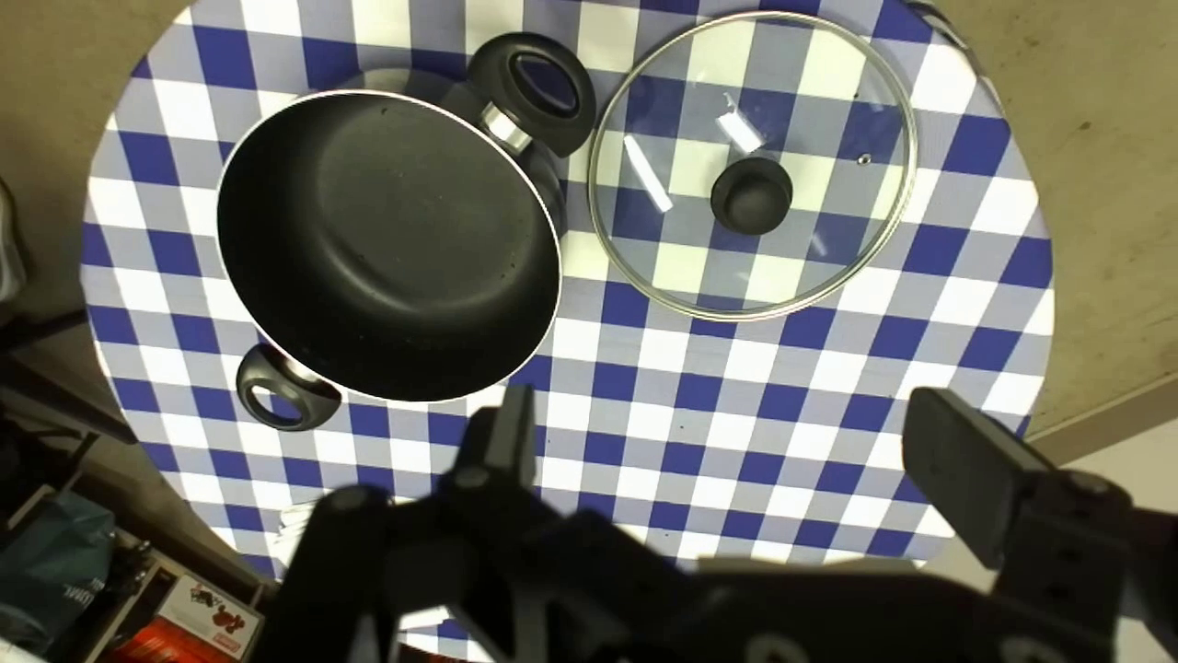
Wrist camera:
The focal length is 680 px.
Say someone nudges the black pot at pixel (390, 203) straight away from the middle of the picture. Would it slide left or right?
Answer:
left
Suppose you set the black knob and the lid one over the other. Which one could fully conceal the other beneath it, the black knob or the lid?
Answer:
the lid
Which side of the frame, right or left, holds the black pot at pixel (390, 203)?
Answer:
left
